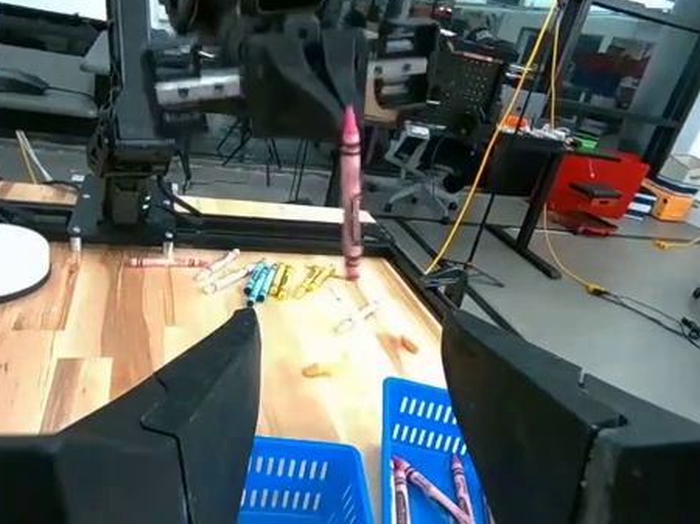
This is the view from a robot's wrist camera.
range to the pink crayon near (x=352, y=134) from gripper tips: 15.5 cm
range to the blue basket near (x=420, y=433): 40.4 cm
side offset from the jaws to the blue basket near (x=420, y=433): Right 7.6 cm
hand-cam up/down offset from the tool axis to the blue basket near (x=420, y=433): Down 22.9 cm
